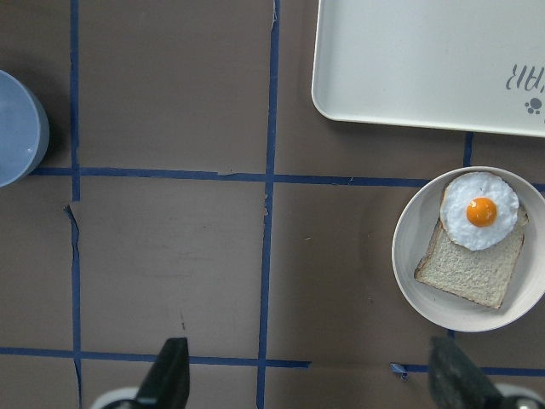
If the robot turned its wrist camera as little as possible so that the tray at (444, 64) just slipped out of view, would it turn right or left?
left

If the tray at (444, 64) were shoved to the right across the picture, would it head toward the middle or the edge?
the edge

